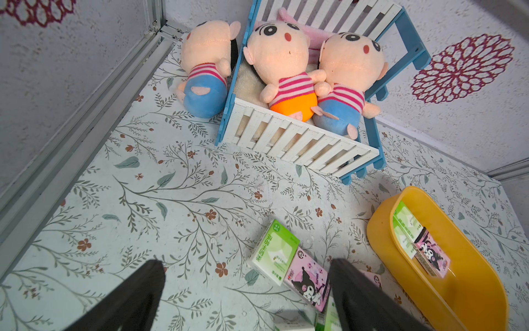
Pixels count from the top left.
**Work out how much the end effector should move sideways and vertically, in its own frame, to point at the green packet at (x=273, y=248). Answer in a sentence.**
To center the green packet at (x=273, y=248) on the tool axis, the gripper moves 3.1 cm to the right and 13.4 cm down.

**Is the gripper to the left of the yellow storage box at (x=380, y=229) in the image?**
Yes.

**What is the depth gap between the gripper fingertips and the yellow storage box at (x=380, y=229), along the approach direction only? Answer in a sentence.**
I'd say 18.9 cm.

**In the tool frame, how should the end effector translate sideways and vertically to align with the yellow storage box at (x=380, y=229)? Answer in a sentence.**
Move 23.6 cm to the right and 16.4 cm down.

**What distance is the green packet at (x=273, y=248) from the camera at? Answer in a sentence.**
It's about 26.7 cm away.

